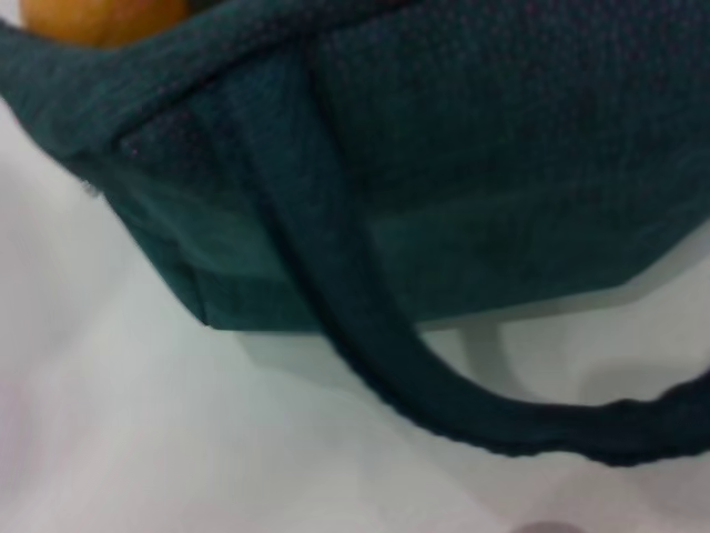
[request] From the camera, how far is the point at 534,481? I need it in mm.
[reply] 238 millimetres
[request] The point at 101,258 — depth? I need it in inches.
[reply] 11.8 inches
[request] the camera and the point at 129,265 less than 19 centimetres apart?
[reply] No
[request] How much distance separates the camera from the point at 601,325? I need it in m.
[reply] 0.250 metres
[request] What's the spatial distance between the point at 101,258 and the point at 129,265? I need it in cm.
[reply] 1.4 centimetres
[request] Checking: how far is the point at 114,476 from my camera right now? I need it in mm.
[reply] 264 millimetres
